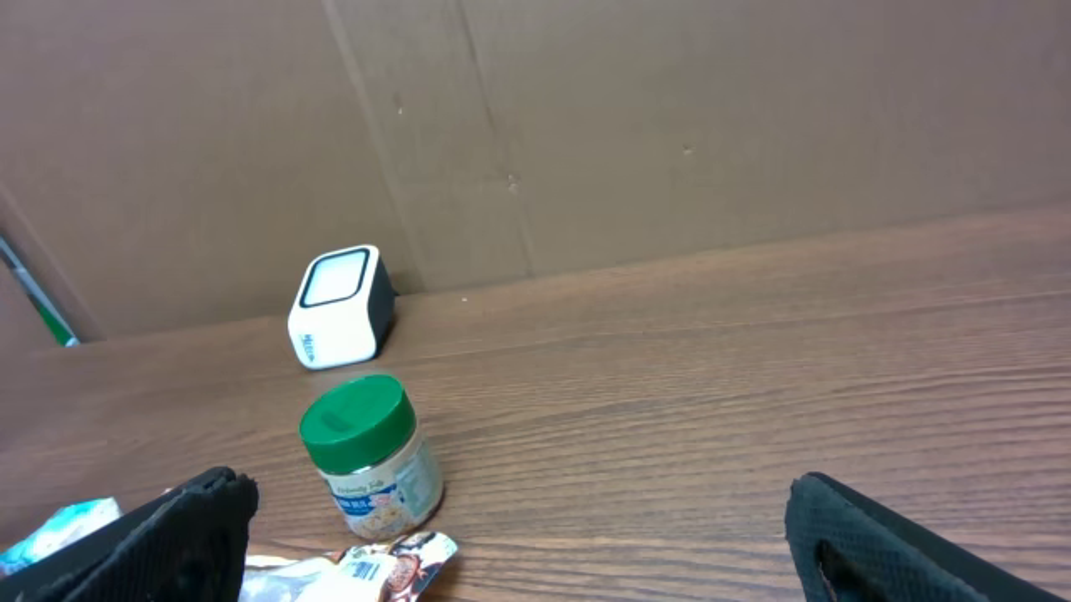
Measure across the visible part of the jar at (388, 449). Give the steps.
Actual size ≈ 6.1 cm
Edge pixels: (327, 481), (422, 433)
Apparent size = √((422 - 327)² + (481 - 433)²) = 106 px
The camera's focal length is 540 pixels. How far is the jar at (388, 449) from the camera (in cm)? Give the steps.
Distance = focal length × actual size / apparent size = 540 × 6.1 / 106 = 31.1 cm
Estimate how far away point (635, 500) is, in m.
0.32
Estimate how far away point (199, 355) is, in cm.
70.1
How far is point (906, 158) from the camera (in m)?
0.52
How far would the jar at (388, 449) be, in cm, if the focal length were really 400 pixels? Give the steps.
Distance = focal length × actual size / apparent size = 400 × 6.1 / 106 = 23.0 cm
